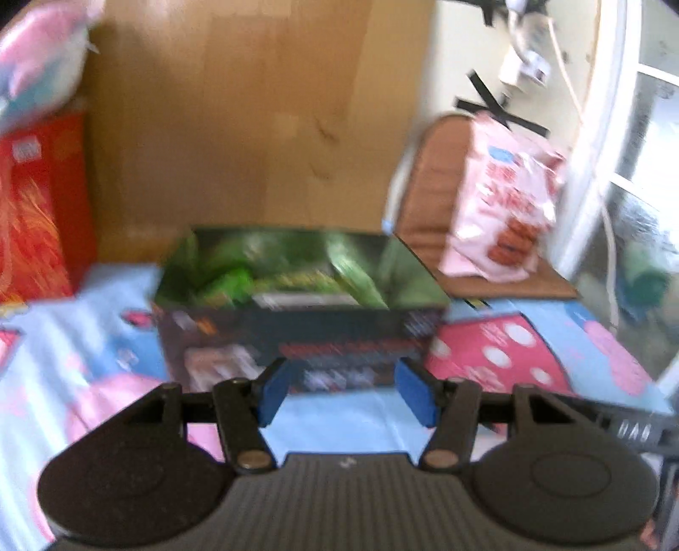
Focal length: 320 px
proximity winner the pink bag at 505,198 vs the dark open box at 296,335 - the dark open box
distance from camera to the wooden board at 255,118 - 0.315 metres
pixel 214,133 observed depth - 0.311 metres
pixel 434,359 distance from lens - 0.285 metres
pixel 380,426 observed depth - 0.215 metres
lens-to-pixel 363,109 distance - 0.339 metres
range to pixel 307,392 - 0.223 metres
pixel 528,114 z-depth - 0.415 metres
